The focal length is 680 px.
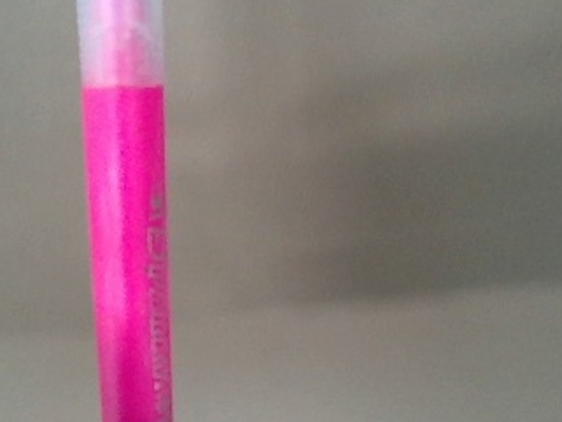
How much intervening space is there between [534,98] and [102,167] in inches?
4.98

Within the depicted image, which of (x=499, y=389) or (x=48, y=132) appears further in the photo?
(x=499, y=389)

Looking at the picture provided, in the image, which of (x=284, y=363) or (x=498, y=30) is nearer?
(x=498, y=30)

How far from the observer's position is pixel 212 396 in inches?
10.55

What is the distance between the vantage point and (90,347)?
25.7cm

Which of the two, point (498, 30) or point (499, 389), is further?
point (499, 389)

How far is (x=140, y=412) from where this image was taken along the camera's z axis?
137 millimetres

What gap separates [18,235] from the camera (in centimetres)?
23.0

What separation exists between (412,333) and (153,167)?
0.474 feet

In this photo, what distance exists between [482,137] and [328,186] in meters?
0.046

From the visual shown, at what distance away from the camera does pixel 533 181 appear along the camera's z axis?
21.1 centimetres

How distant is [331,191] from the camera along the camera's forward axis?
0.708ft

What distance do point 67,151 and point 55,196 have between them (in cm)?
1.9

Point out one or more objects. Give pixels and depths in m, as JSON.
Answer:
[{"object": "magenta pen", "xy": [130, 296], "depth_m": 0.132}]

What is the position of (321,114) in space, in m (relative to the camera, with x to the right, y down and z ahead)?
(0.011, -0.028, 0.202)

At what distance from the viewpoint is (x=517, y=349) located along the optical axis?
0.246 metres

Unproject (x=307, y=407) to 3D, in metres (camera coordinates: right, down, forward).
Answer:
(0.010, 0.078, 0.268)

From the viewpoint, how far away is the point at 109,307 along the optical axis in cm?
13.3
